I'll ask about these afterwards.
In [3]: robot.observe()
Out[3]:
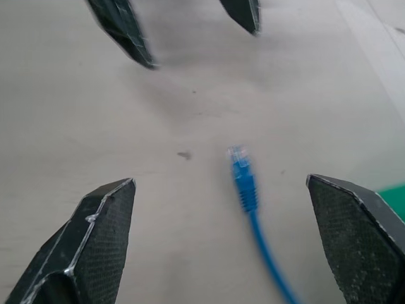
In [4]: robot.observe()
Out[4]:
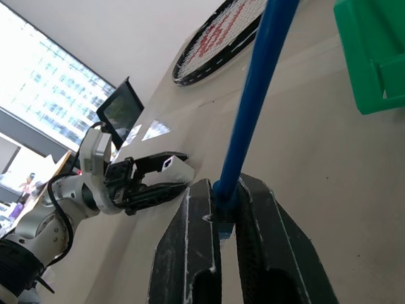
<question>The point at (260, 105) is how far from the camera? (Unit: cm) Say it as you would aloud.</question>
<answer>Seven centimetres</answer>
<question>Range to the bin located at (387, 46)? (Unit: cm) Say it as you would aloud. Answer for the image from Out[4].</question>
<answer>Sixteen centimetres</answer>
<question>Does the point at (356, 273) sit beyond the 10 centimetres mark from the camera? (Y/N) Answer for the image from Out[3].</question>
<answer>N</answer>
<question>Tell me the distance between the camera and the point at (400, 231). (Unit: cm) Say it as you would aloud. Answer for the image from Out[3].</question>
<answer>Six centimetres</answer>
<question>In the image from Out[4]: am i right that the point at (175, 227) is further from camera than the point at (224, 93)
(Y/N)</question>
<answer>N</answer>
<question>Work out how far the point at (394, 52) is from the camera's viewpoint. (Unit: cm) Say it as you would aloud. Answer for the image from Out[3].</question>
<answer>Twenty-six centimetres</answer>
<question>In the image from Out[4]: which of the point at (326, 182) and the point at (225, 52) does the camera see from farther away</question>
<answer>The point at (225, 52)</answer>
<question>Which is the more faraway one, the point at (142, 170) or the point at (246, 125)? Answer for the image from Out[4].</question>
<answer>The point at (142, 170)</answer>
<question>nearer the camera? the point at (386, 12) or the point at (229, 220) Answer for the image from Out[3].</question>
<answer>The point at (229, 220)</answer>
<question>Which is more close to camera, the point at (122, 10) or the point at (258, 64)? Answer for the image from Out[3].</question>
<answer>The point at (122, 10)</answer>
